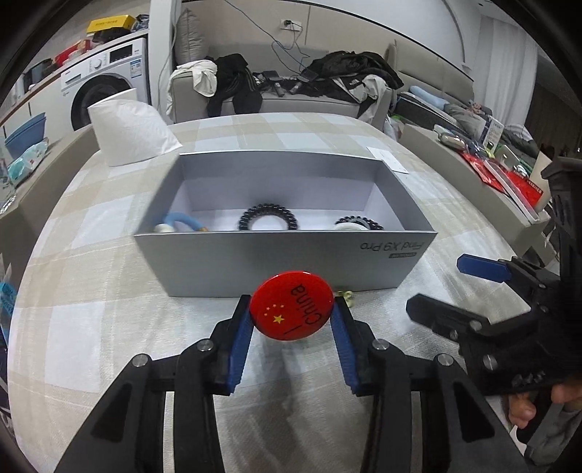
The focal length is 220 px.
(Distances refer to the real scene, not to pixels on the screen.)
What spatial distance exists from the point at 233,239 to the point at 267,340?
0.223 ft

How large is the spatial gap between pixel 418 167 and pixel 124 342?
47.5 cm

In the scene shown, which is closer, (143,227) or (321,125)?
(143,227)

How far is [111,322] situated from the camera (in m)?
0.12

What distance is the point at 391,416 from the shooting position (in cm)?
4.3

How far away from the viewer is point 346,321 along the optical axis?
0.09 metres

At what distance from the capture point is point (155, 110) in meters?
0.29

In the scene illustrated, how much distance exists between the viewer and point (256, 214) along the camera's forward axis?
0.657 ft

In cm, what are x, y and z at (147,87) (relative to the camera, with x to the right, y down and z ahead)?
(-81.7, -91.8, 82.6)

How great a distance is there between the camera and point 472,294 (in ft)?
0.55

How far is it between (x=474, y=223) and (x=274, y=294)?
33.1 cm

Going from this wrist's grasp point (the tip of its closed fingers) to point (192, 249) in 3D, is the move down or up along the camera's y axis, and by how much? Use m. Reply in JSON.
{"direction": "up", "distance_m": 0.034}

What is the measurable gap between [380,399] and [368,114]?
1.51 m

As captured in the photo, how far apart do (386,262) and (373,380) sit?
0.09 m

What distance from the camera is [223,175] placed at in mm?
171

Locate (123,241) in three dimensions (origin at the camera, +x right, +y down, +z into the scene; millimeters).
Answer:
(-161, -7, 172)

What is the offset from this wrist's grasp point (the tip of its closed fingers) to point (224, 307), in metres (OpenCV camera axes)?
(-0.044, 0.006, 0.013)

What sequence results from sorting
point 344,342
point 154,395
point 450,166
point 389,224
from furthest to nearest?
point 450,166
point 389,224
point 344,342
point 154,395

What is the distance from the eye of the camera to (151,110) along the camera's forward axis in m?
0.28

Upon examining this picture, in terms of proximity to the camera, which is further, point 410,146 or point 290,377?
point 410,146

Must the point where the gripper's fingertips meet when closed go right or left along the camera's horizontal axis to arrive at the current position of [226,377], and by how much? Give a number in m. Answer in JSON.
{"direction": "left", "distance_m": 0.022}

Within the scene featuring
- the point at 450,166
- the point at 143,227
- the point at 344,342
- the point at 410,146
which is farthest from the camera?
the point at 410,146

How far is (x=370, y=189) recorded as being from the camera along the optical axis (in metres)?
0.20

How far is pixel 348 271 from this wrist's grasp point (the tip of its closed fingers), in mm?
43

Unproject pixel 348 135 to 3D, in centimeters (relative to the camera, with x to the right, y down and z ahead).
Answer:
(11.7, -22.8, 40.2)

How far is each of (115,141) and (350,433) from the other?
0.44 meters

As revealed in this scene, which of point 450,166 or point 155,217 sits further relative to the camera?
point 450,166
